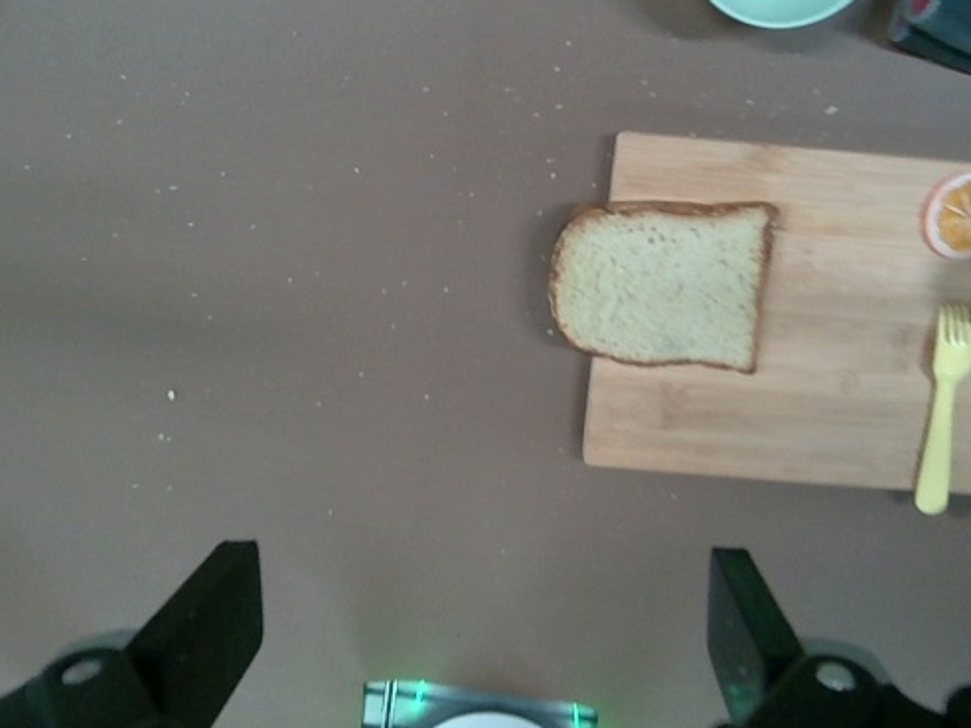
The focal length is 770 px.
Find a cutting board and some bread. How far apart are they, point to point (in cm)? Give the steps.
Cutting board: at (833, 403), depth: about 53.8 cm
Bread: at (658, 283), depth: about 49.7 cm
Difference across the image: about 15.6 cm
Depth difference = 53.8 - 49.7 = 4.1 cm
Straight-line distance = sqrt(difference across the image^2 + depth difference^2) = sqrt(15.6^2 + 4.1^2) = 16.1 cm
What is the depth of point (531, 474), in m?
0.575
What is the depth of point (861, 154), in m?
0.488
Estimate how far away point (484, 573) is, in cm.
59.9
